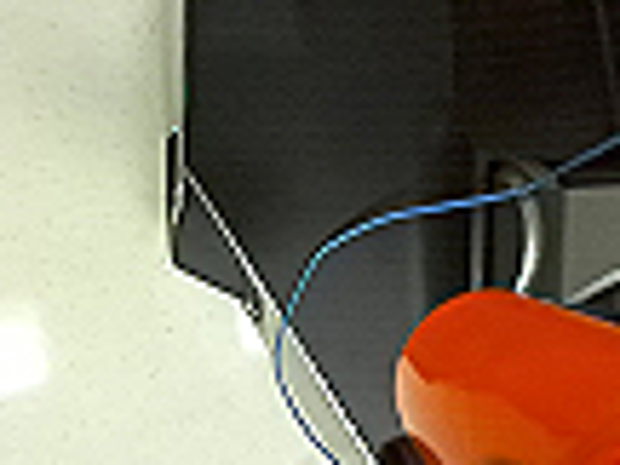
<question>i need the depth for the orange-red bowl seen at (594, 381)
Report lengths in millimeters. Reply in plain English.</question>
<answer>Roughly 96 mm.</answer>
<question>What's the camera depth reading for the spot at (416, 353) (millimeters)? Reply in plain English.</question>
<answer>Depth: 145 mm.</answer>
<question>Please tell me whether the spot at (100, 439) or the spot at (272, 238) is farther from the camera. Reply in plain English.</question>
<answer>It's the spot at (100, 439).</answer>
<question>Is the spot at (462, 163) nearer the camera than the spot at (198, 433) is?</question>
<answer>Yes</answer>
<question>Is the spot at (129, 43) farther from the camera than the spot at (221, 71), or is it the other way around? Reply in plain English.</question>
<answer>The more distant is the spot at (129, 43).</answer>
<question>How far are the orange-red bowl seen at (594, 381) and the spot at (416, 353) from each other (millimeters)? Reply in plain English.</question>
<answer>I get 54 mm.</answer>
